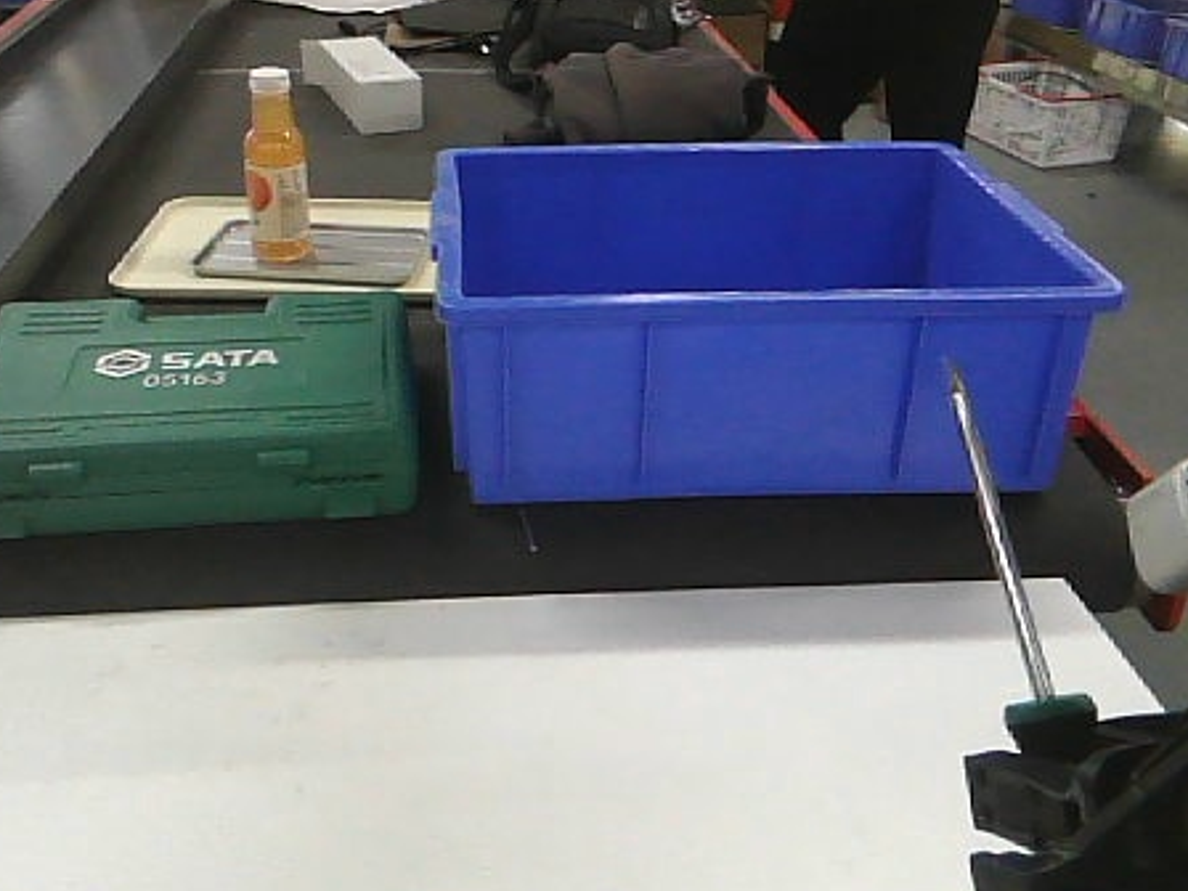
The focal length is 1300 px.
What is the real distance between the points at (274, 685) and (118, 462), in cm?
19.5
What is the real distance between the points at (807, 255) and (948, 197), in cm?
13.6
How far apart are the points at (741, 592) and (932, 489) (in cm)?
16.9
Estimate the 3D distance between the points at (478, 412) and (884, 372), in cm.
29.0
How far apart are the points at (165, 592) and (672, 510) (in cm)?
37.3
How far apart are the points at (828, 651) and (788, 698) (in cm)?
6.2
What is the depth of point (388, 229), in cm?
147.0
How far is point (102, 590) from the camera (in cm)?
93.0
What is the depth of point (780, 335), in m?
0.91
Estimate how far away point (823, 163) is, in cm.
119.7
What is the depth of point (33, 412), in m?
0.96
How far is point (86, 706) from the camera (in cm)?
84.4
